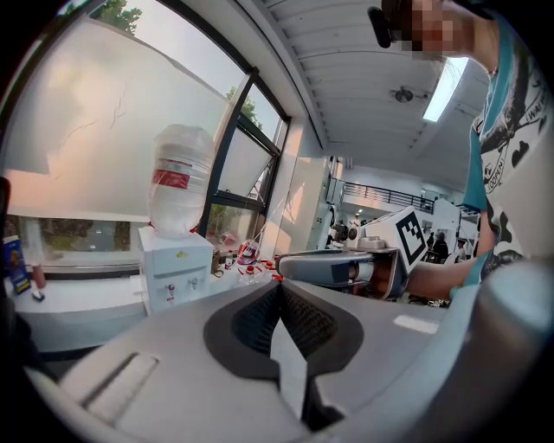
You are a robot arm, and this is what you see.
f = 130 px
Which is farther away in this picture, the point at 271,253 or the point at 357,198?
the point at 357,198
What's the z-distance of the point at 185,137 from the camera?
about 0.37 m
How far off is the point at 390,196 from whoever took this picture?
about 5.11 m
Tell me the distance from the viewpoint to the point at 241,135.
about 1.23 m
